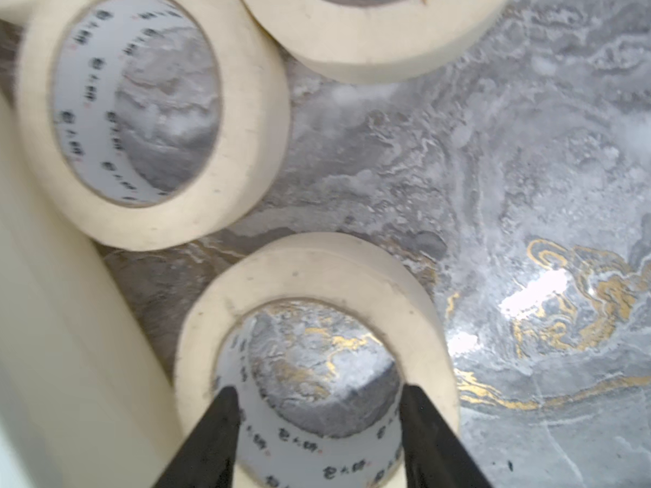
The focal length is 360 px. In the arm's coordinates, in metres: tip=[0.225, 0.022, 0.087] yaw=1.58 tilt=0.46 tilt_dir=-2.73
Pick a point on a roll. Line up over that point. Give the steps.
Roll: pixel (314, 271)
Where the gripper would land: (357, 309)
Offset right in the picture ≈ -0.013 m
Offset up in the picture ≈ 0.025 m
Picture right, in the arm's axes = (cos(yaw), sin(yaw)) = (cos(1.58), sin(1.58)) = (-0.009, 1.000)
Picture up, in the arm's axes = (-sin(yaw), cos(yaw)) = (-1.000, -0.009)
Move = offset right × picture right + offset up × picture up = -0.013 × (-0.009, 1.000) + 0.025 × (-1.000, -0.009) = (-0.025, -0.013) m
Goal = tip + move = (0.225, 0.022) + (-0.025, -0.013) = (0.200, 0.009) m
Length of the move = √((-0.025)² + (-0.013)²) = 0.028 m
Already lined up (within 0.02 m)? 0.028 ≥ 0.02, so no
